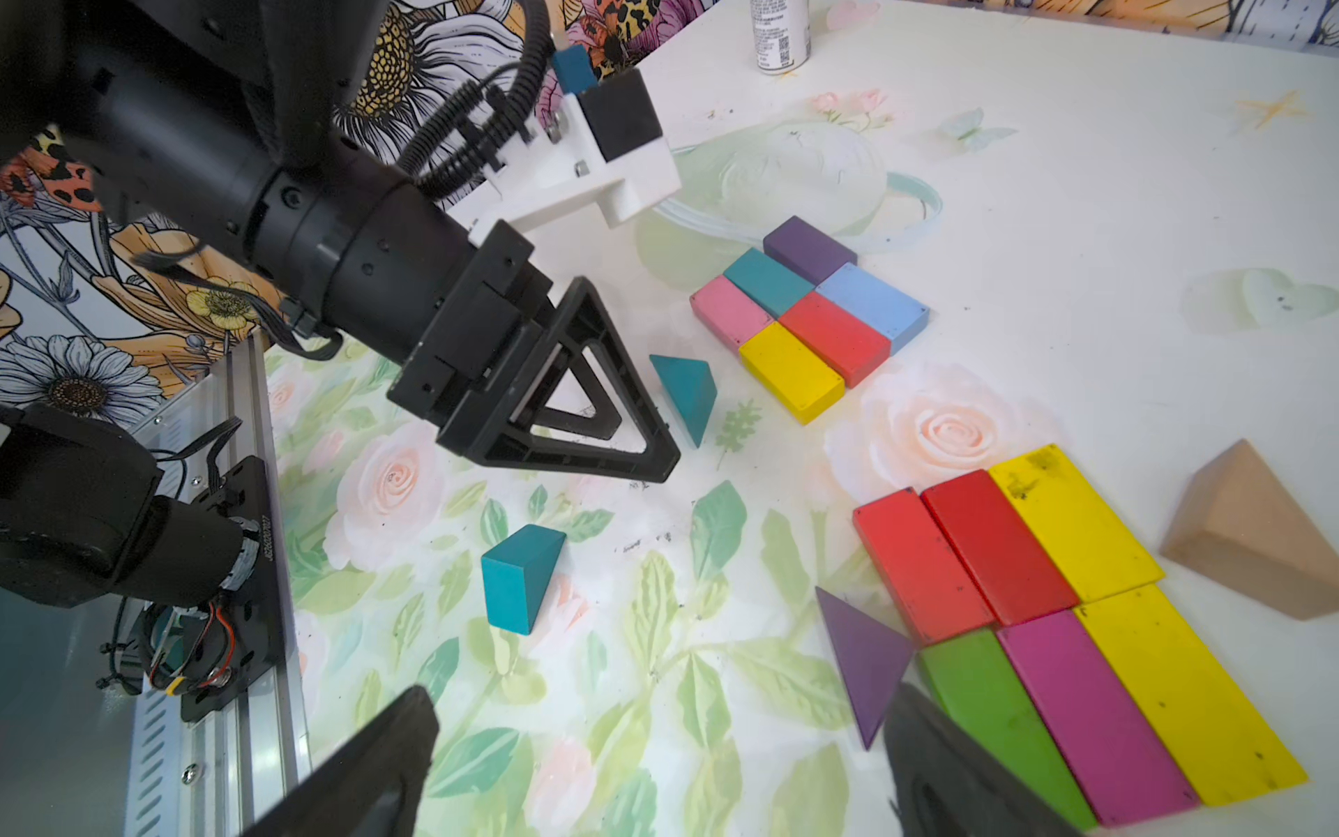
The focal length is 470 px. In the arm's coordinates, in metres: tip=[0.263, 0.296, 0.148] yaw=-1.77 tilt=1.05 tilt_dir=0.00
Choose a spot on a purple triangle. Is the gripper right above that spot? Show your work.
Purple triangle: at (858, 660)
Spot straight below the gripper: (760, 730)
Error right in the picture ≈ 0.044 m
Error up in the picture ≈ 0.021 m
Picture right, in the arm's axes = (cos(yaw), sin(yaw)) = (cos(-1.77), sin(-1.77)) = (-0.198, -0.980)
Picture up, in the arm's axes = (-sin(yaw), cos(yaw)) = (0.980, -0.198)
Move = error right × picture right + error up × picture up = 0.044 × (-0.198, -0.980) + 0.021 × (0.980, -0.198) = (0.012, -0.047) m
Target = tip + move = (0.263, 0.296) + (0.012, -0.047) = (0.275, 0.249) m
Distance to move = √(0.012² + (-0.047)²) = 0.049 m
Lined up (within 0.02 m)? 0.049 ≥ 0.02, so no
